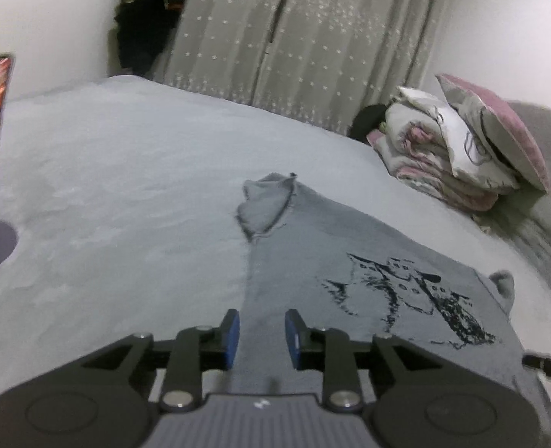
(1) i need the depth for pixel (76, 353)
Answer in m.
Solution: The depth is 0.132 m.
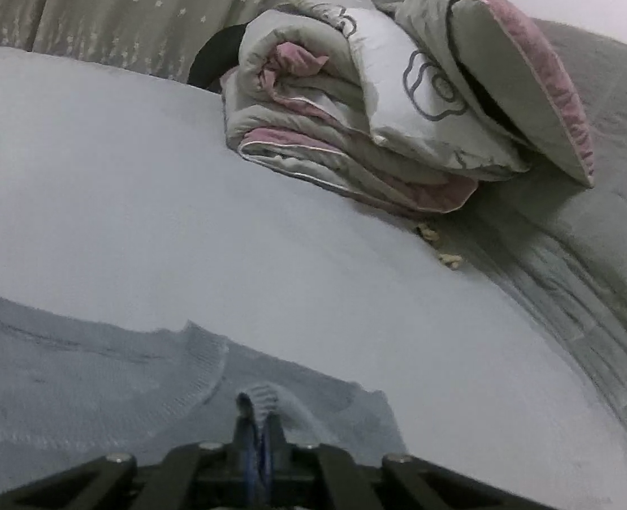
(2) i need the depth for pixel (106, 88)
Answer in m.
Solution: The depth is 0.731 m.
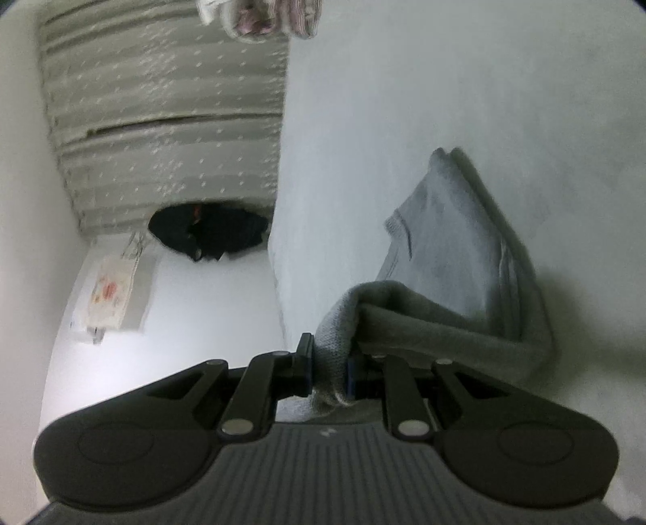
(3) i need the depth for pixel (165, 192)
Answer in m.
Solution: The depth is 2.361 m.
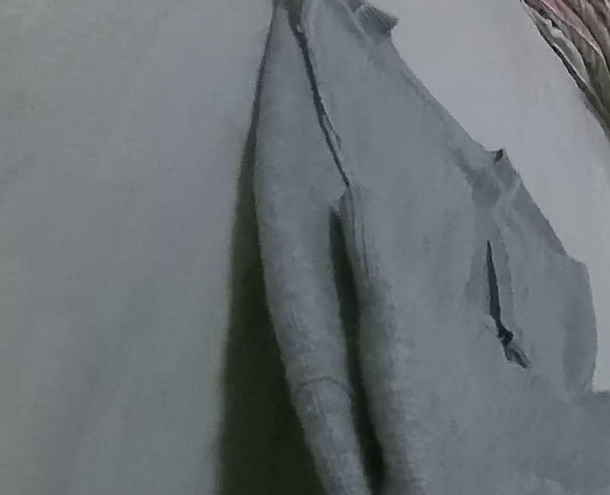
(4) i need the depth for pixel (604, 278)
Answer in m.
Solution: The depth is 0.581 m.
